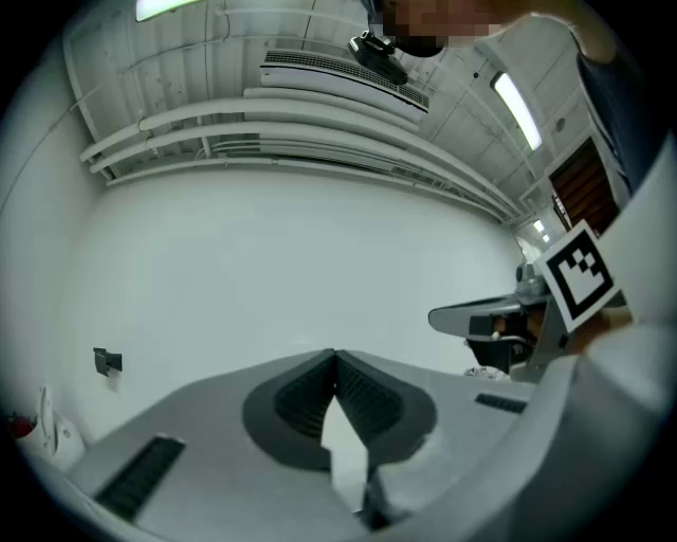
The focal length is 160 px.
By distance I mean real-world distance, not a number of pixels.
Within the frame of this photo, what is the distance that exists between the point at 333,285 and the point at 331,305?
0.11 meters

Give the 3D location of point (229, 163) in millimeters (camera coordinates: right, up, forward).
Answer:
(-900, 888, 1010)

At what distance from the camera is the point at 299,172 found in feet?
3.84

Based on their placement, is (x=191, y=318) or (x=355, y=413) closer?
(x=355, y=413)

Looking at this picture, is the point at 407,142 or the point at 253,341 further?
the point at 407,142

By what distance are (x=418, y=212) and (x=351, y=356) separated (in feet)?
5.28

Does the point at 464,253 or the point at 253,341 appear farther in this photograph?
the point at 464,253

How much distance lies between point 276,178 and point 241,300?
934 mm

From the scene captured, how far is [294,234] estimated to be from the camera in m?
0.93

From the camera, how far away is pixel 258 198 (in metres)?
0.97

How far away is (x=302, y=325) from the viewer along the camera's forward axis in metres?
0.74

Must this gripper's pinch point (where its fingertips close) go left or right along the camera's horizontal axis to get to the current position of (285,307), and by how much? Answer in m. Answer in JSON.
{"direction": "left", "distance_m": 0.271}

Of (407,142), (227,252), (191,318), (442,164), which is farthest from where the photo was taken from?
(442,164)

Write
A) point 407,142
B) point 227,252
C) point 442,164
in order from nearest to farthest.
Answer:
point 227,252, point 407,142, point 442,164

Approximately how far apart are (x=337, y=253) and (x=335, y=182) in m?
0.69

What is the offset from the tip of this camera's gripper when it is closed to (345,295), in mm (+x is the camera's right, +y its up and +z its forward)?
(28, -79, 747)

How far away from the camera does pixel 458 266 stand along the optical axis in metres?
1.25

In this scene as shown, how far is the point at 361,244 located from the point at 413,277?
42.7 cm

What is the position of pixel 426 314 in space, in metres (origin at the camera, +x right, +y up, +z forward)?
(0.577, -0.285, 0.949)

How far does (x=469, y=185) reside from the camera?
1448 millimetres

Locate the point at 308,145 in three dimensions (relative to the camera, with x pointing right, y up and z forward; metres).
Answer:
(-0.242, 1.006, 1.069)

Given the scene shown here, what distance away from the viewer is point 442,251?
1255 millimetres

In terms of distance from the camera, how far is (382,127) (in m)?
0.93

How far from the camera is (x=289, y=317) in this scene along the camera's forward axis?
0.74 m

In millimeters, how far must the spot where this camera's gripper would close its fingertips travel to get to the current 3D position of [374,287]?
845

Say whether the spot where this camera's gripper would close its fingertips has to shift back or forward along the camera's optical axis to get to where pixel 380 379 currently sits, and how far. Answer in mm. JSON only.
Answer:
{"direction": "back", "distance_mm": 47}

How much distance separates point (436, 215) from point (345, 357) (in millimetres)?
1822
